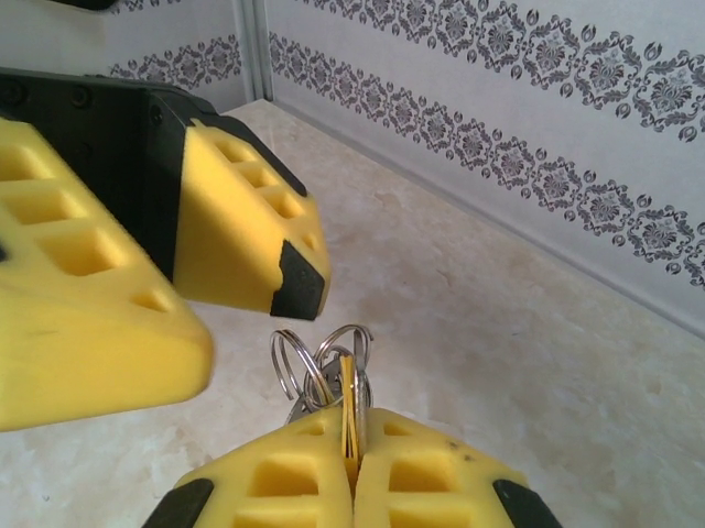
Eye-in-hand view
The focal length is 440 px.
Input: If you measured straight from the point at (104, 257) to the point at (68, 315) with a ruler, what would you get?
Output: approx 17mm
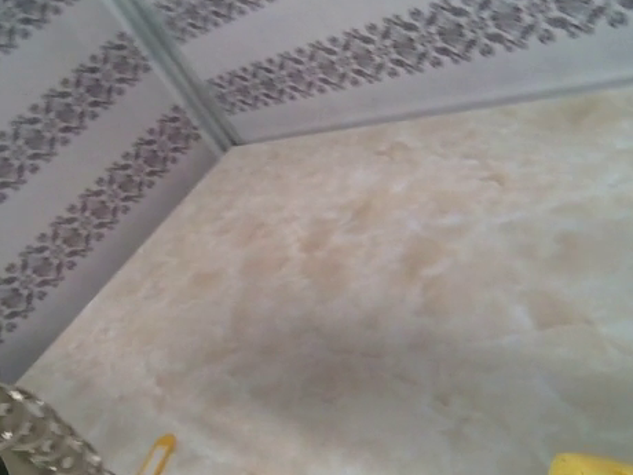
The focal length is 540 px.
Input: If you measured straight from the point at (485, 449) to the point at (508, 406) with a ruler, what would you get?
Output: approx 30mm
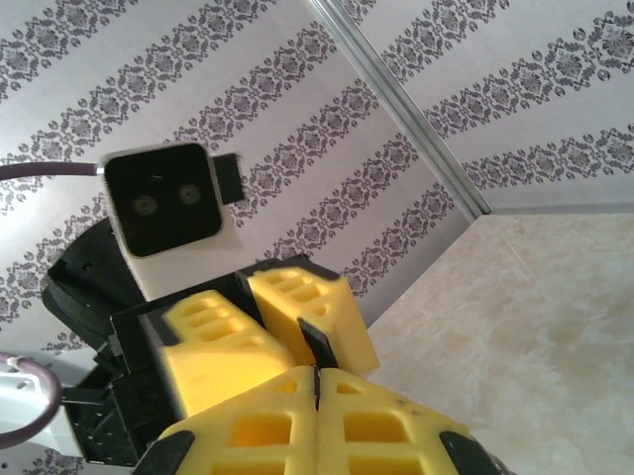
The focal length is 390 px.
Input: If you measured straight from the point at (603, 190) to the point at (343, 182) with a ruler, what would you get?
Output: approx 426mm
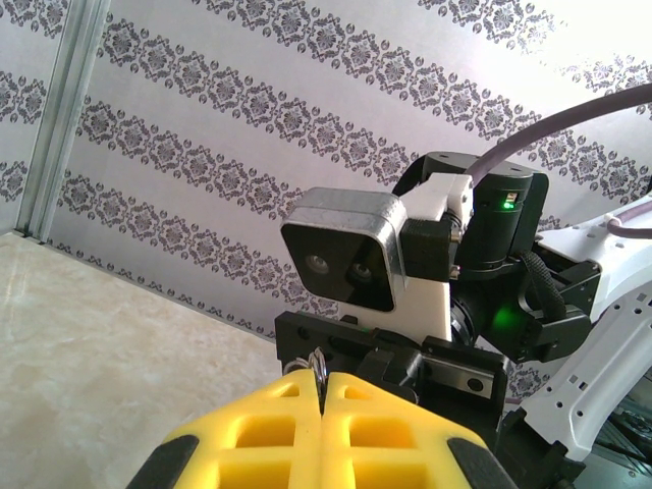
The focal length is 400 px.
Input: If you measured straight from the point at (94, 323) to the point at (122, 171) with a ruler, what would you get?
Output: approx 294mm
